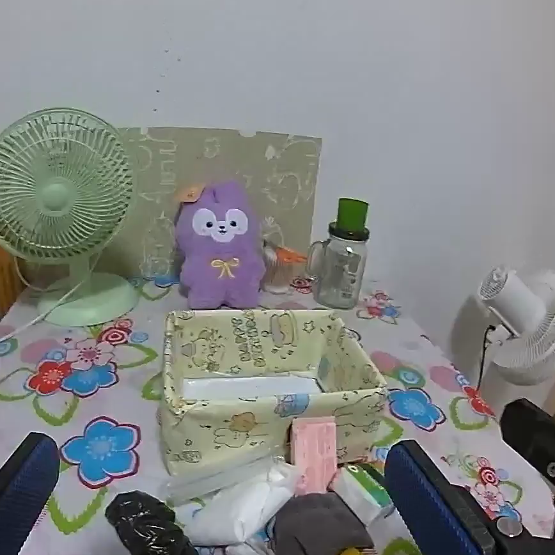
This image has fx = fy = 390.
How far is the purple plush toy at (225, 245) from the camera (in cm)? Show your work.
Physical size ≈ 12.7 cm
Opposite edges: (182, 251), (258, 242)
Size in the image = √((258 − 182)² + (251 − 242)²) = 77 px
Depth = focal length × physical size / size in the image = 390 × 12.7 / 77 = 64.3 cm
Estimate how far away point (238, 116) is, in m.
0.62
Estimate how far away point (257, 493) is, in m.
0.28
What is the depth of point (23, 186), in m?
0.43
